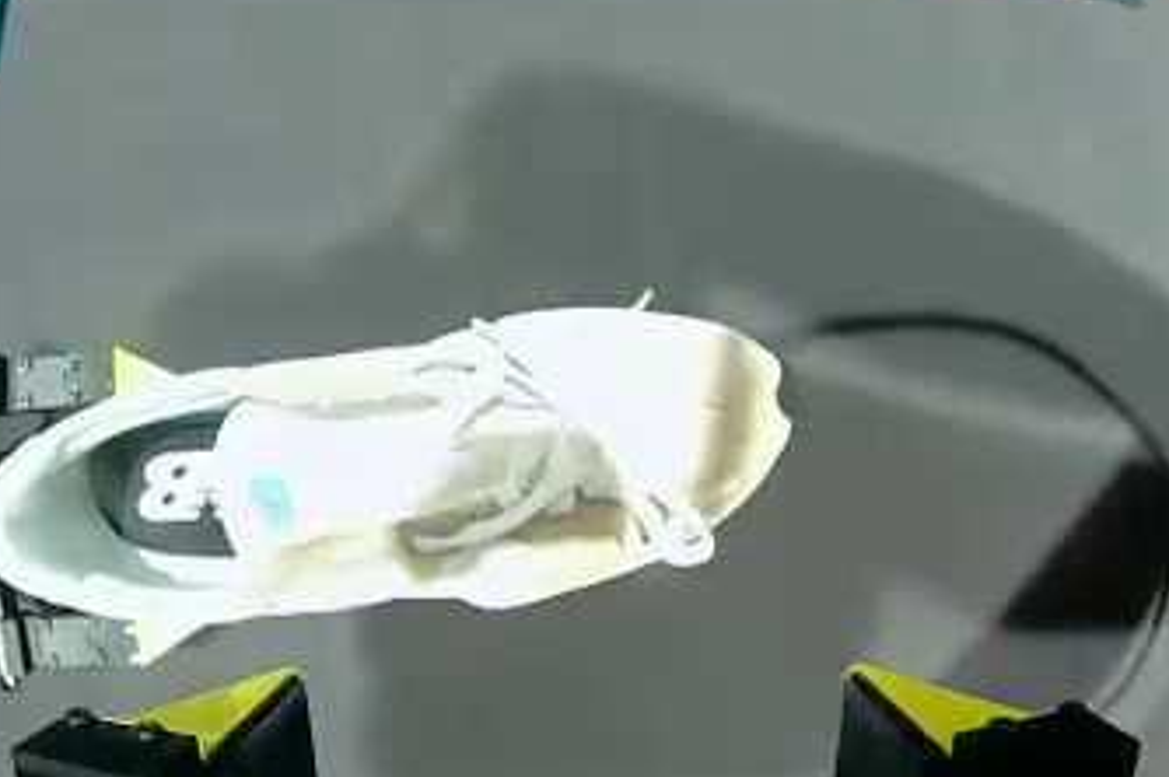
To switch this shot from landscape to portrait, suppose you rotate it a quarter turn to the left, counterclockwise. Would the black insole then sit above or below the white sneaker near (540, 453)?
below

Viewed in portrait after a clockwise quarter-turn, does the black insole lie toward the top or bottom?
top

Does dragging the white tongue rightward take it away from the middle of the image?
no

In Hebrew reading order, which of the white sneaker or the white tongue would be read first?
the white sneaker

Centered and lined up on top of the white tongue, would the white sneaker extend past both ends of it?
yes

